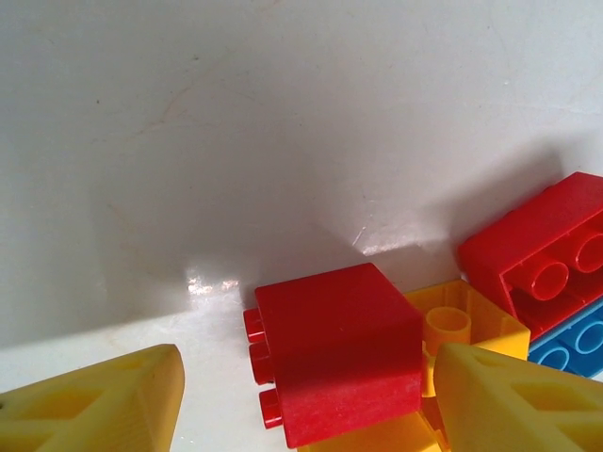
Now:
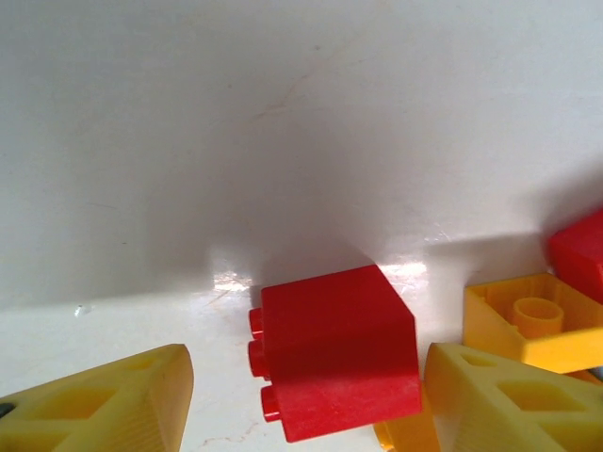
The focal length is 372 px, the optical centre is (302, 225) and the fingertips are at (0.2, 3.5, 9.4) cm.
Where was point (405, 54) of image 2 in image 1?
[295, 63]
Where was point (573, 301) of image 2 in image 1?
[481, 310]
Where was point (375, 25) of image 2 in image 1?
[259, 32]
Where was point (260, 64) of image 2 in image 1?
[131, 76]
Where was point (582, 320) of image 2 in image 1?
[489, 330]
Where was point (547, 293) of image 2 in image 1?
[461, 300]
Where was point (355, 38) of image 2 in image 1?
[238, 46]
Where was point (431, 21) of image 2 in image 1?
[319, 27]
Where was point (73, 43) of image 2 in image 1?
out of view
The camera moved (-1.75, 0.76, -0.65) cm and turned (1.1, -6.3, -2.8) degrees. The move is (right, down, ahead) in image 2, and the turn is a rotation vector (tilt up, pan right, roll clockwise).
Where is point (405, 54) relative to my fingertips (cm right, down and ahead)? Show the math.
Same point in image 1: (295, 63)
Lens distortion: small
With the camera's turn undone = (295, 63) rotated by (-1.1, 6.3, 2.8) degrees = (344, 71)
Disparity in x = 344 - 405 = -61 px
Pixels from centre = 344 - 302 = 42 px
Depth = (focal length * move right - pixels from centre * move ahead) / disparity = (372 * (-1.75) - 42 * (-0.65)) / (-61) = (-651 - (-27.3)) / (-61) = -623.7 / (-61) = 10.2 cm
Right of the camera = (x - centre x) * depth / focal length = (405 - 302) * 10.2 / 372 = 2.8 cm
Down from the camera = (y - centre y) * depth / focal length = (54 - 225) * 10.2 / 372 = -4.7 cm
Offset = (right, down, depth) - fingertips = (2.8, -4.7, 10.2) - (0.2, 3.5, 9.4) = (2.6, -8.2, 0.8) cm
Between the fingers? no
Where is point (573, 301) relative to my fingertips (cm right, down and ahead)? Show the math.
Same point in image 1: (481, 310)
Lens distortion: small
With the camera's turn undone = (481, 310) rotated by (-1.1, 6.3, 2.8) degrees = (530, 333)
Disparity in x = 530 - 573 = -43 px
Pixels from centre = 530 - 302 = 228 px
Depth = (focal length * move right - pixels from centre * move ahead) / disparity = (372 * (-1.75) - 228 * (-0.65)) / (-43) = (-651 - (-148.2)) / (-43) = -502.8 / (-43) = 11.7 cm
Right of the camera: about 8.7 cm
Down from the camera: about 2.4 cm
Offset = (right, down, depth) - fingertips = (8.7, 2.4, 11.7) - (0.2, 3.5, 9.4) = (8.5, -1.1, 2.3) cm
Between the fingers? no
